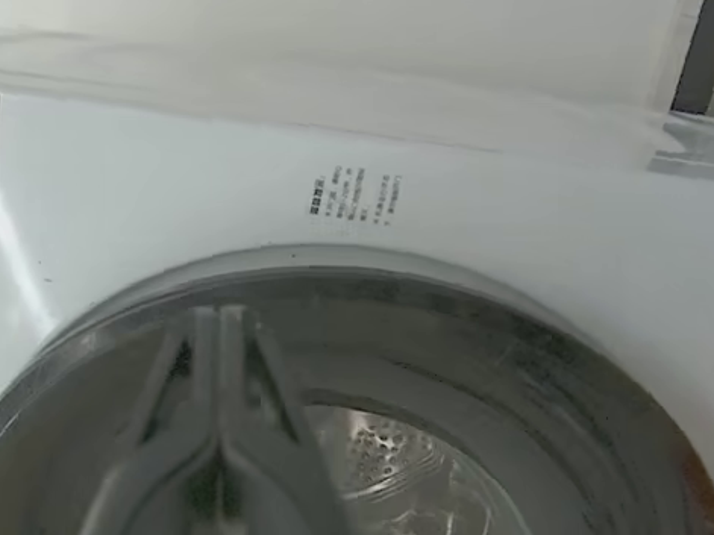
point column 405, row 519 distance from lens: 56.6 centimeters
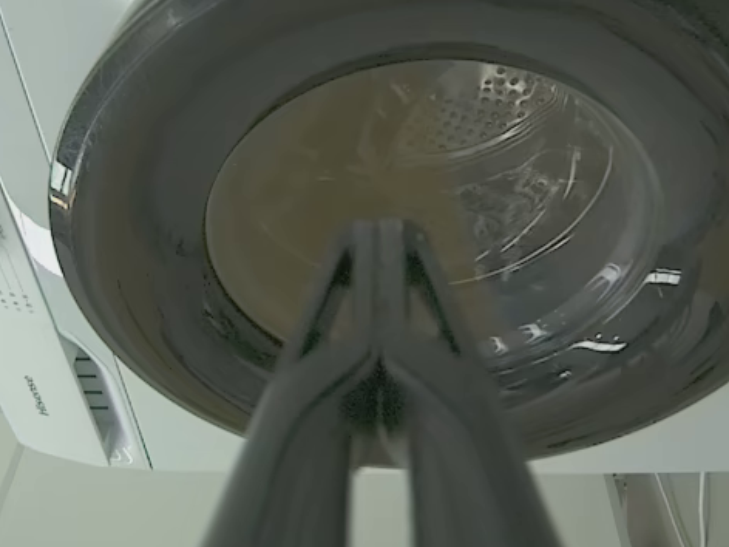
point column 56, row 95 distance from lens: 45.7 centimeters
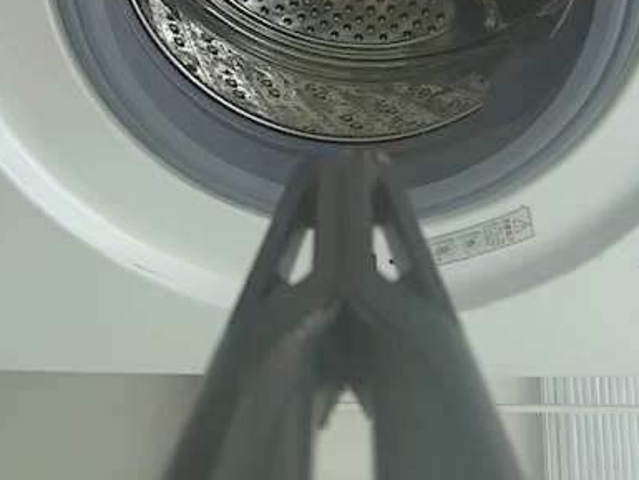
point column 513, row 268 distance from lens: 56.6 centimeters
